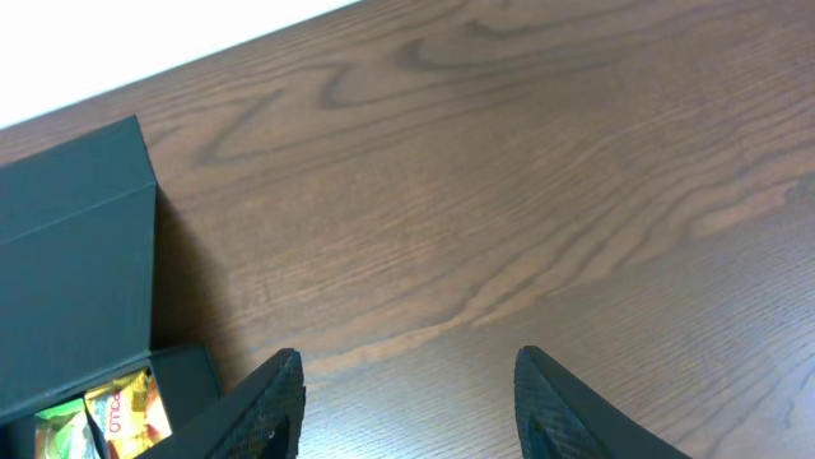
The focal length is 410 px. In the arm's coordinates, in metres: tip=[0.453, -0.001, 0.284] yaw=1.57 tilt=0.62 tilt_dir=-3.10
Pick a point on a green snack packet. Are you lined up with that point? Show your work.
Green snack packet: at (64, 435)
Where the gripper would land if lowered vertically: (414, 324)
Error right in the image ≈ -0.293 m
Error up in the image ≈ -0.092 m
Image right, in the arm's axes = (cos(yaw), sin(yaw)) = (cos(1.57), sin(1.57)) = (0.001, 1.000)
Image up, in the arm's axes = (-sin(yaw), cos(yaw)) = (-1.000, 0.001)
Move = error right × image right + error up × image up = -0.293 × (0.001, 1.000) + (-0.092) × (-1.000, 0.001) = (0.092, -0.293) m
New position = tip + move = (0.453, -0.001) + (0.092, -0.293) = (0.545, -0.294) m
Length of the move = √(0.092² + (-0.293)²) = 0.307 m
Lined up (within 0.02 m)? 0.307 ≥ 0.02, so no
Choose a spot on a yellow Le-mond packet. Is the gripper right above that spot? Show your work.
Yellow Le-mond packet: at (115, 400)
Where the gripper would land if lowered vertically: (414, 324)
Error right in the image ≈ -0.253 m
Error up in the image ≈ -0.064 m
Image right, in the arm's axes = (cos(yaw), sin(yaw)) = (cos(1.57), sin(1.57)) = (0.001, 1.000)
Image up, in the arm's axes = (-sin(yaw), cos(yaw)) = (-1.000, 0.001)
Move = error right × image right + error up × image up = -0.253 × (0.001, 1.000) + (-0.064) × (-1.000, 0.001) = (0.064, -0.253) m
New position = tip + move = (0.453, -0.001) + (0.064, -0.253) = (0.517, -0.254) m
Length of the move = √(0.064² + (-0.253)²) = 0.261 m
Lined up (within 0.02 m)? 0.261 ≥ 0.02, so no
